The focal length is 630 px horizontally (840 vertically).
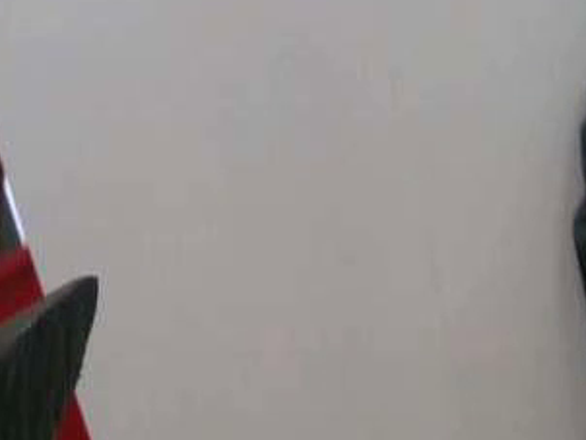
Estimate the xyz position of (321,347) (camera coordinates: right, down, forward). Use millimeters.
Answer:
(25, 84, 540)

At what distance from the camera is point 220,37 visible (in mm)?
526

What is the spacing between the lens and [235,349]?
55.0 centimetres

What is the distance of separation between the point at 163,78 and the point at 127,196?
0.272 feet

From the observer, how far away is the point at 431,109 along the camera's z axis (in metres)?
0.510

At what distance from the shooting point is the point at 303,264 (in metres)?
0.536

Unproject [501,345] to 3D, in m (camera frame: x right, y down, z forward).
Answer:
(0.176, 0.080, 0.520)

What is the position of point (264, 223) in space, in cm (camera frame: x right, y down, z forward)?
(-2.3, 0.4, 53.6)

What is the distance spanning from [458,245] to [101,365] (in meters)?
0.325

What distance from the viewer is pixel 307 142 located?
0.525 m

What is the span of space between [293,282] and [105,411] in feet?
0.660

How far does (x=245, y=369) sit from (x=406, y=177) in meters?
0.187

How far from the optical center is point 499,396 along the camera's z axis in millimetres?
525

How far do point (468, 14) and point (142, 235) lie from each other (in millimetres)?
302

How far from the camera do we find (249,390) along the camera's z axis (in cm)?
55.3

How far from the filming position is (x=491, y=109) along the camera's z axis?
0.504 m

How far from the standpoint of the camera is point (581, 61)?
19.36 inches

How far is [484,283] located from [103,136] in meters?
0.335
